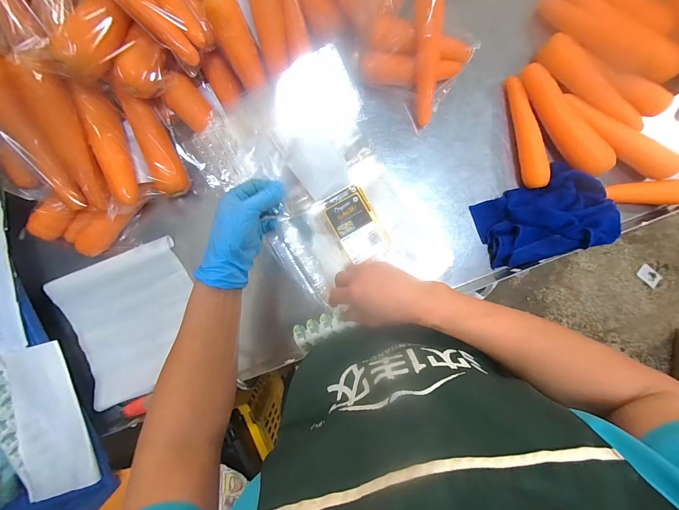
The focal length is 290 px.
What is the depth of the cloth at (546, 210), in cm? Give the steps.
Endpoints: (481, 241), (606, 193)
Physical span ≈ 20.1 cm
Apparent span = √((606 − 481)² + (241 − 193)²) = 134 px
Depth = focal length × physical span / apparent span = 290 × 20.1 / 134 = 43.5 cm
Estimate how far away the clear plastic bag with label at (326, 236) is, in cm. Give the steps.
Endpoints: (292, 265), (378, 217)
Physical span ≈ 15.1 cm
Apparent span = √((378 − 292)² + (265 − 217)²) = 98 px
Depth = focal length × physical span / apparent span = 290 × 15.1 / 98 = 44.7 cm
